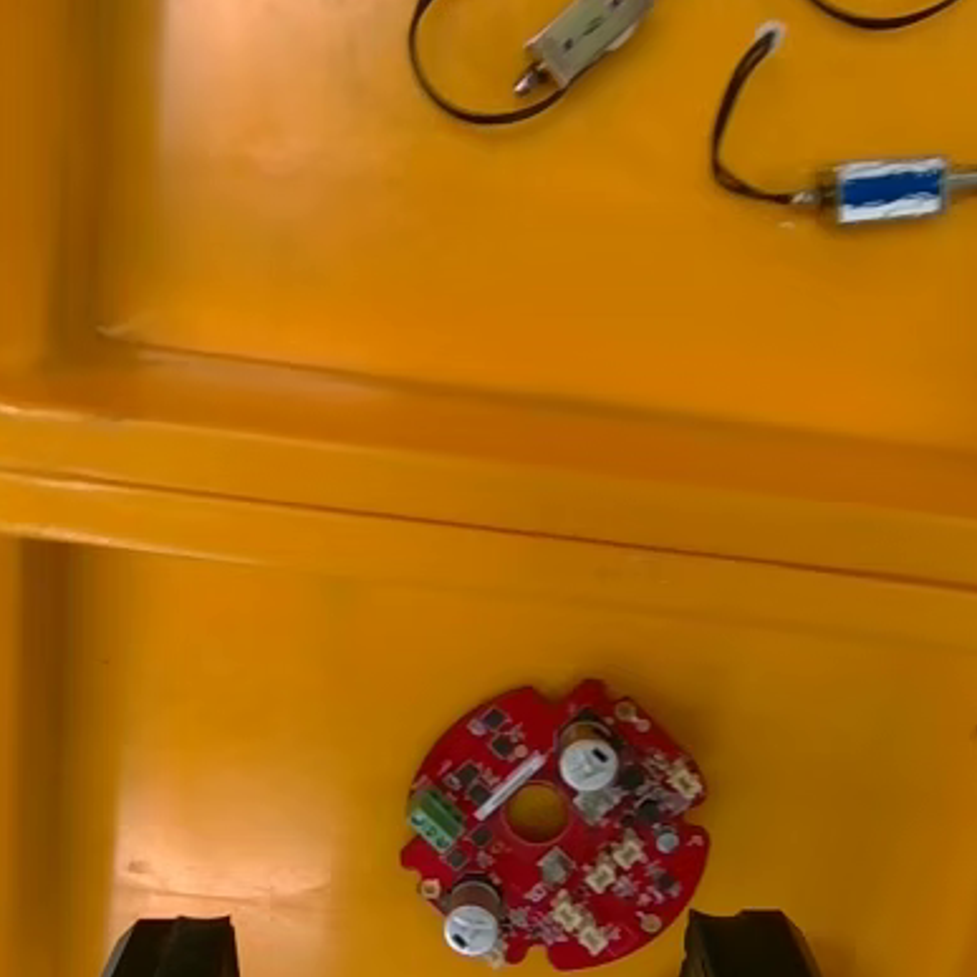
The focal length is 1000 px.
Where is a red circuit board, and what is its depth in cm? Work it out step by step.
Location: (617, 869)
Edges: (454, 727), (665, 927)
Size in pixels = sqrt((665 - 454)^2 + (927 - 727)^2) = 291 px
Real size ≈ 9.1 cm
Depth = focal length * real size / size in pixels = 1000 * 9.1 / 291 = 31.3 cm
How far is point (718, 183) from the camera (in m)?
0.27
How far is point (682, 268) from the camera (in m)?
0.27
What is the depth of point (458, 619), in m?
0.29
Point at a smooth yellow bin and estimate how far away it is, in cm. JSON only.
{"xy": [64, 718], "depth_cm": 30.0}
